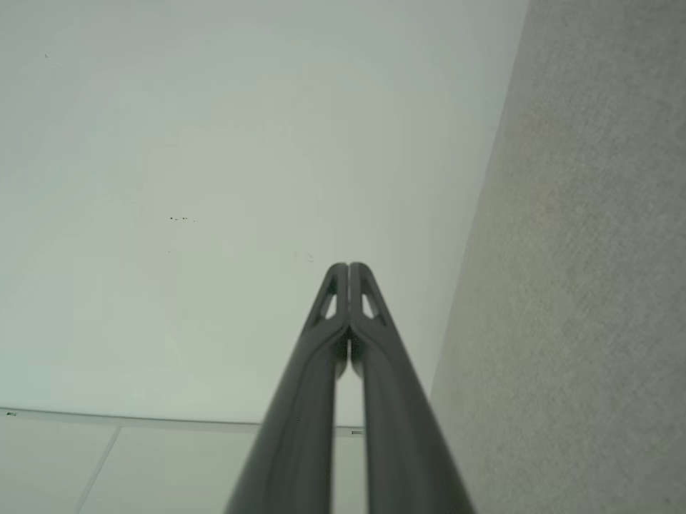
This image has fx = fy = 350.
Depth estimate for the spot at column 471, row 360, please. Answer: 39 cm
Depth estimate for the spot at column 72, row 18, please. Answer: 47 cm
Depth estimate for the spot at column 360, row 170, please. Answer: 56 cm
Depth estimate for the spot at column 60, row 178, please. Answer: 57 cm
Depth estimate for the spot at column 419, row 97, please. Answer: 52 cm
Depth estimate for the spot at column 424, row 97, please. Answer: 52 cm
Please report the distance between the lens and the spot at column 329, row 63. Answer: 50 cm
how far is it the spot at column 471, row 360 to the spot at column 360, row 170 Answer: 33 cm
